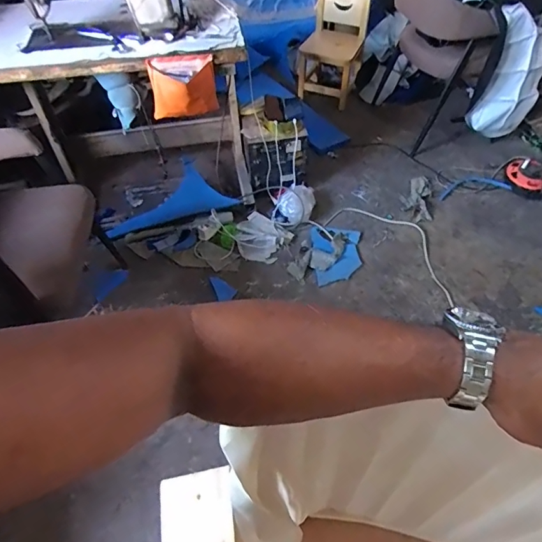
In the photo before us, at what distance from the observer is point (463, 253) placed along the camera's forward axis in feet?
5.990

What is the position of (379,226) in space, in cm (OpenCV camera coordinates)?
(48.4, -20.0, 191.3)

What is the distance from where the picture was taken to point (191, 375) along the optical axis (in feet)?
0.946

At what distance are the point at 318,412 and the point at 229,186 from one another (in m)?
1.938

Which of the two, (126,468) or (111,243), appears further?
(111,243)

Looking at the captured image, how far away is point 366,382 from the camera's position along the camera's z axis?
0.969 ft

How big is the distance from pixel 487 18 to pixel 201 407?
78.89 inches

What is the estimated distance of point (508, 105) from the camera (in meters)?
2.005

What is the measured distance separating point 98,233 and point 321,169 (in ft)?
3.587

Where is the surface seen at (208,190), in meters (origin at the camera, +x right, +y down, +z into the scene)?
(-0.279, -0.358, 1.901)

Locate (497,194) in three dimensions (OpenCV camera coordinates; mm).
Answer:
(1083, -366, 2028)

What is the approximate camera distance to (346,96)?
2494mm

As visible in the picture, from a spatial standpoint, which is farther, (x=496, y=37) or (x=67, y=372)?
(x=496, y=37)

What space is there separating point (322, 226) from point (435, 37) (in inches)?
38.59

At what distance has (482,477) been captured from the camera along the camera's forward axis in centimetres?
47.0

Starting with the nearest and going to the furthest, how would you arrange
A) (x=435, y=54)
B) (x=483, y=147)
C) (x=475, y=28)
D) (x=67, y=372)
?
(x=67, y=372) < (x=475, y=28) < (x=435, y=54) < (x=483, y=147)

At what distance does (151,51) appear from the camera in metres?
1.335

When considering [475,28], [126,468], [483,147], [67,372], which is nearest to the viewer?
[67,372]

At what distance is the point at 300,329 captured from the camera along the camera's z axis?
29.7 cm

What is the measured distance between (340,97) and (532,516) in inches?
93.28

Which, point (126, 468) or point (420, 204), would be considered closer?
point (126, 468)

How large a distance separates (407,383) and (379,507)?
19.09 inches

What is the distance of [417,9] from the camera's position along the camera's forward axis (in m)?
1.853
